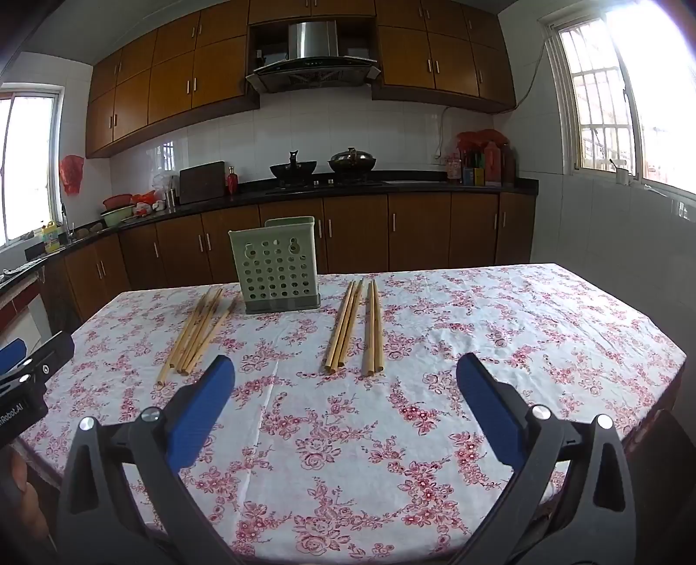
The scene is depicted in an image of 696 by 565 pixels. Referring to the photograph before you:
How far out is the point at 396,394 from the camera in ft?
0.839

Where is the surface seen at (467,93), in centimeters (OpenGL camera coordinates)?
(87.7, 138.7, -143.8)

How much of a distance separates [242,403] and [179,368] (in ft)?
0.373

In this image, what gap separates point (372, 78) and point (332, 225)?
1197mm

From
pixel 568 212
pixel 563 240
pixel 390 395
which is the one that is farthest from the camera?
pixel 563 240

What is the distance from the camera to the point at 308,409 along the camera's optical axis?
0.242 meters

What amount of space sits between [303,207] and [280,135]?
0.819 meters

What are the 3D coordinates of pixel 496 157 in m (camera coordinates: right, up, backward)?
(1.107, 0.937, -1.603)

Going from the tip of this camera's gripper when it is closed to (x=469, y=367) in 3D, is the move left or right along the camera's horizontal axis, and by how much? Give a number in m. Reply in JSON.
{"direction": "right", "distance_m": 0.048}

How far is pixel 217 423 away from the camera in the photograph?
0.710 ft

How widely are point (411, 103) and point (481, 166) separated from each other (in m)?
0.765

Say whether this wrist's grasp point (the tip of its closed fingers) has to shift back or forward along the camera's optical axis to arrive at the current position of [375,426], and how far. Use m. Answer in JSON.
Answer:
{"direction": "forward", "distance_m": 0.091}

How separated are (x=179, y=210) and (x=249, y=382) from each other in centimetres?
167.3

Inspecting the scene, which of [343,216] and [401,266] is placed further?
[401,266]

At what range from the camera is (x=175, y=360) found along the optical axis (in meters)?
0.304

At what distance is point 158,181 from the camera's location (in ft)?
5.659

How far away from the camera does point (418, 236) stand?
161.3 centimetres

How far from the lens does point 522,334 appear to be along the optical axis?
325mm

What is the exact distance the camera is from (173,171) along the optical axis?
178.3 cm

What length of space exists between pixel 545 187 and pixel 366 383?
78.01 inches

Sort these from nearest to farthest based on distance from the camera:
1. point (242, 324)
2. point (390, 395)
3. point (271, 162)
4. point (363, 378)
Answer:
point (390, 395) < point (363, 378) < point (242, 324) < point (271, 162)

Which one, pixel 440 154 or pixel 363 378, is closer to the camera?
pixel 363 378

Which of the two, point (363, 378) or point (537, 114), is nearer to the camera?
point (363, 378)

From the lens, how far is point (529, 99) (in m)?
1.293

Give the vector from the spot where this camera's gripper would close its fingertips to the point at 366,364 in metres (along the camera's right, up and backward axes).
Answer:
(0.022, -0.059, -0.176)

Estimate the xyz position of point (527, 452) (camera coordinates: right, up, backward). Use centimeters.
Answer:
(5.0, -4.7, -5.0)

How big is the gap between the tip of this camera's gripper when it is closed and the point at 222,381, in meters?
0.062
